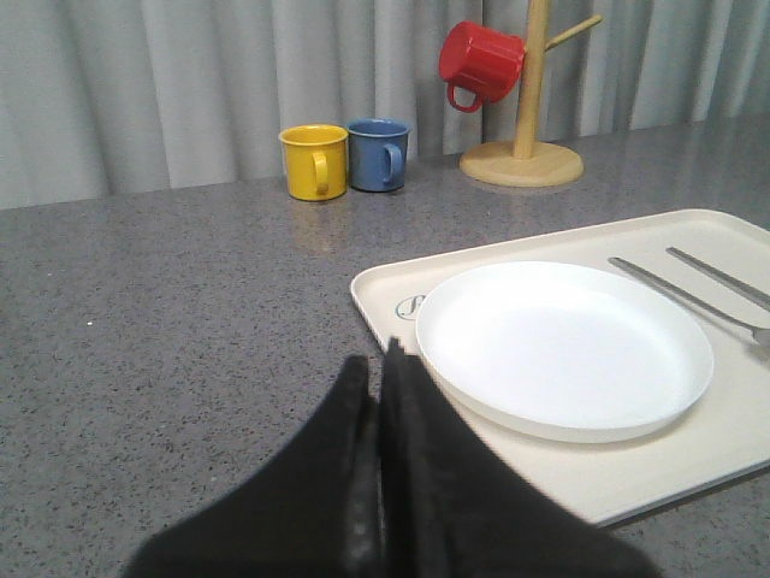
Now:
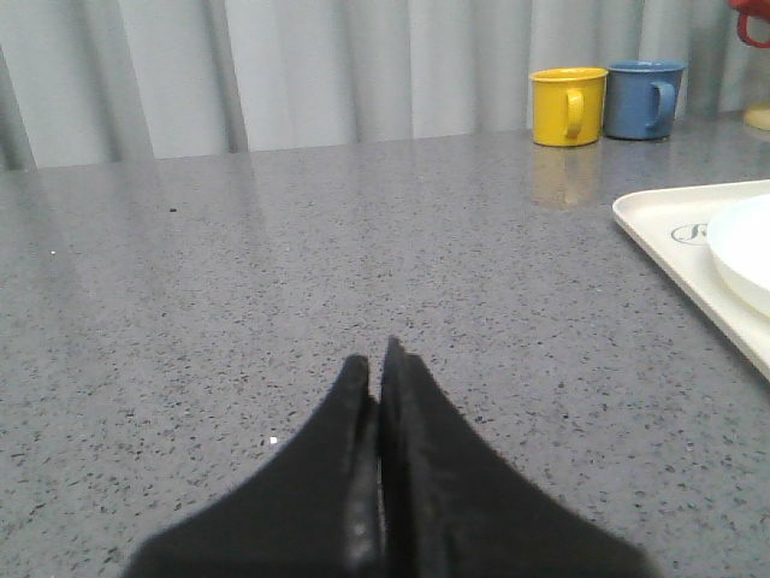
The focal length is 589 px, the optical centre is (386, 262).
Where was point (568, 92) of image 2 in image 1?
[314, 154]
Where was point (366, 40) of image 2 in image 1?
[107, 93]
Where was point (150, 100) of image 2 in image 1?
out of view
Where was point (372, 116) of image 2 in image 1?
[123, 167]
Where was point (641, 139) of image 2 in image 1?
[381, 191]
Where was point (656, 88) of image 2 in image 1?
[387, 151]
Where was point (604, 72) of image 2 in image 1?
[344, 134]
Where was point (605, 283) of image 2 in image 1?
hidden
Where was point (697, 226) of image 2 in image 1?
[416, 299]
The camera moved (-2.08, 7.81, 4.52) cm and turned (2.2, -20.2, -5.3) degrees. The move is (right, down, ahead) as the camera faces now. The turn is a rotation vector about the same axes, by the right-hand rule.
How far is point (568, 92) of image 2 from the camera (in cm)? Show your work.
In image 1: (314, 154)
Lens distortion: small
Corrected for the turn = (314, 154) rotated by (-2.2, 20.2, 5.3) degrees = (534, 179)
Parallax in y = 179 − 92 = 87 px
Pixels from centre = 179 − 262 = -83 px
Depth = (focal length × move down − pixels from centre × move ahead) ÷ parallax = (589 × 7.81 − (-83) × 4.52) ÷ 87 = (4600.09 − (-375.16)) ÷ 87 = 4975.25 ÷ 87 = 57.2 cm
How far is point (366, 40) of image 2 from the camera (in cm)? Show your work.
In image 1: (107, 93)
Lens distortion: small
Corrected for the turn = (107, 93) rotated by (-2.2, 20.2, 5.3) degrees = (348, 118)
Parallax in y = 118 − 40 = 78 px
Pixels from centre = 118 − 262 = -144 px
Depth = (focal length × move down − pixels from centre × move ahead) ÷ parallax = (589 × 7.81 − (-144) × 4.52) ÷ 78 = (4600.09 − (-650.88)) ÷ 78 = 5250.97 ÷ 78 = 67.3 cm
